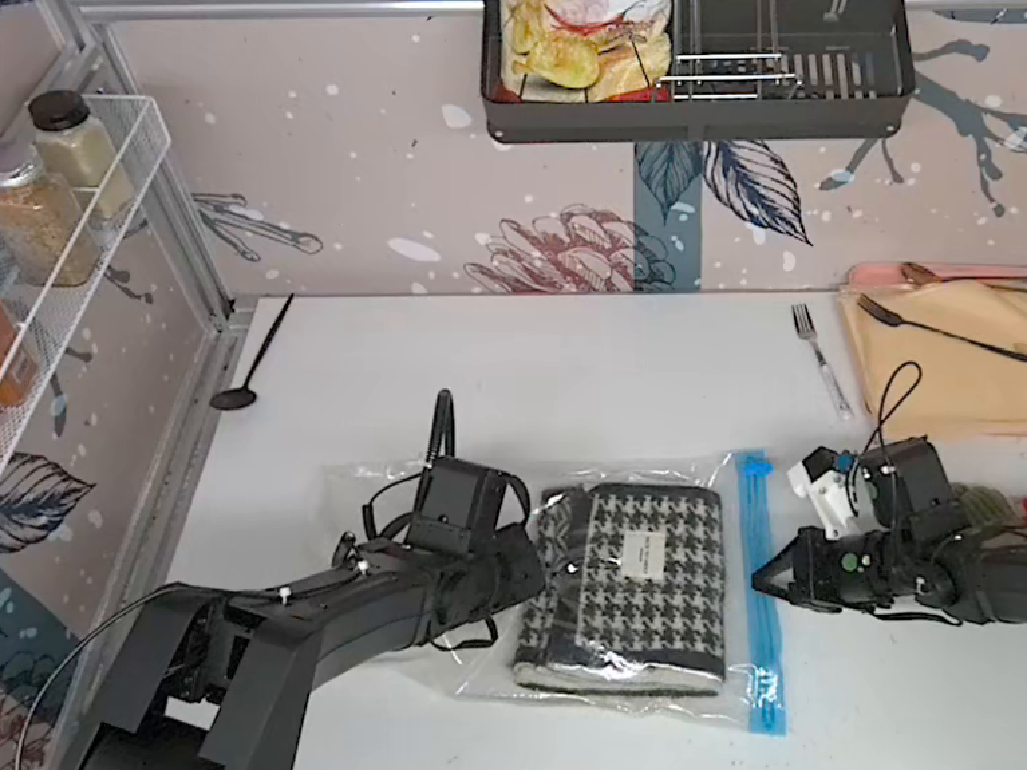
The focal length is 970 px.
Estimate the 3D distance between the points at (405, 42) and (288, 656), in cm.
74.0
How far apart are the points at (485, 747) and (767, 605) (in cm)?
29.1
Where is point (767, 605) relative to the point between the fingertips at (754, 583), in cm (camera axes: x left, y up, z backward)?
-1.1, -1.9, 1.3
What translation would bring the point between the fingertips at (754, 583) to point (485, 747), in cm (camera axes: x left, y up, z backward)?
25.2, -13.9, 5.1
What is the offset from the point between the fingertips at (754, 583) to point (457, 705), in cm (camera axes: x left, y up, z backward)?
27.6, -9.9, 5.6
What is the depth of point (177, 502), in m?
1.075
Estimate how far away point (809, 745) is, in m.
0.872
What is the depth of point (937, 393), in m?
1.137
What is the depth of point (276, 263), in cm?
125.2
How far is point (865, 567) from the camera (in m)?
0.825
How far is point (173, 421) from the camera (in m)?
1.184
